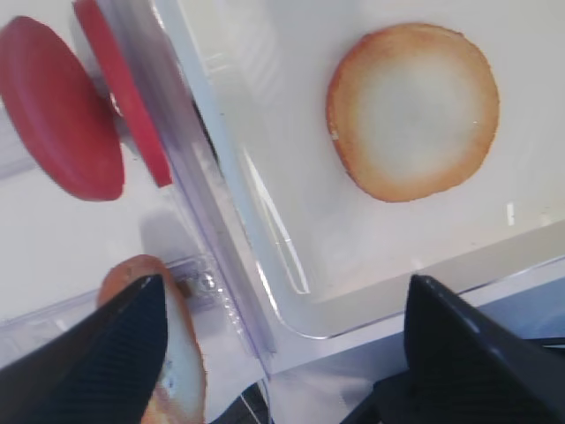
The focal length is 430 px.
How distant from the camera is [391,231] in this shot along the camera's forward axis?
27.4cm

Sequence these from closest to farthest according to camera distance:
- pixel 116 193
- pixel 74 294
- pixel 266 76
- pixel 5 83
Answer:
pixel 5 83, pixel 116 193, pixel 266 76, pixel 74 294

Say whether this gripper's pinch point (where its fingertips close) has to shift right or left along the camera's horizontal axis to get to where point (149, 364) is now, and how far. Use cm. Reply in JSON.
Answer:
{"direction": "left", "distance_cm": 3.4}

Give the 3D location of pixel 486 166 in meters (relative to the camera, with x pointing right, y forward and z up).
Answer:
(0.124, 0.265, 0.016)

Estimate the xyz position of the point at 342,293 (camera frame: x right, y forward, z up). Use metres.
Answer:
(0.039, 0.287, -0.067)

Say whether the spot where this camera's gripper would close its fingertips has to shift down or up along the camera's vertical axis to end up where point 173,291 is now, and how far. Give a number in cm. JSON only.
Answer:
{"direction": "down", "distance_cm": 2.8}

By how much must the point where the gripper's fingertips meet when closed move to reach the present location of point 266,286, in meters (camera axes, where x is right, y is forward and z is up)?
(-0.012, 0.157, -0.033)

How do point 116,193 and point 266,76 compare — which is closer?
point 116,193

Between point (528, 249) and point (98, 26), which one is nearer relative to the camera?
point (98, 26)

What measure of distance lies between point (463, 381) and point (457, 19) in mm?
206

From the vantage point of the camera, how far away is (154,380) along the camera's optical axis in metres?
0.110

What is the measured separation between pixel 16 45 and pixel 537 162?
27.6 centimetres

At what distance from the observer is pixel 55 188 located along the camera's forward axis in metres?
0.245

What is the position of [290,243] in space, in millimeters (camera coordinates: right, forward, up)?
(5, 270, -32)

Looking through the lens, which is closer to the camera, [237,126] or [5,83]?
[5,83]

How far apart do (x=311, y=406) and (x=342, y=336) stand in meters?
0.359

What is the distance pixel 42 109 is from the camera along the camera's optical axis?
15.7cm

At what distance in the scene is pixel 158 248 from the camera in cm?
26.3

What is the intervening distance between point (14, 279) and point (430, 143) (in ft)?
0.851

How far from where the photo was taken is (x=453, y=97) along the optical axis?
9.65 inches

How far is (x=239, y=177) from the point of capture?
251 millimetres

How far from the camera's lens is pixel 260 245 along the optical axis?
0.267 meters

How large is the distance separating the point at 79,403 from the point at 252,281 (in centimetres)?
20.5

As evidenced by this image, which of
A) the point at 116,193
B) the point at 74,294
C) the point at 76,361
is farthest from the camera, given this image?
the point at 74,294

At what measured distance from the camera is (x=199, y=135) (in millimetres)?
241

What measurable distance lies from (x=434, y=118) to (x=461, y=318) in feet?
0.594

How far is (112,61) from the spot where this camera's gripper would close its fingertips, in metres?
0.101
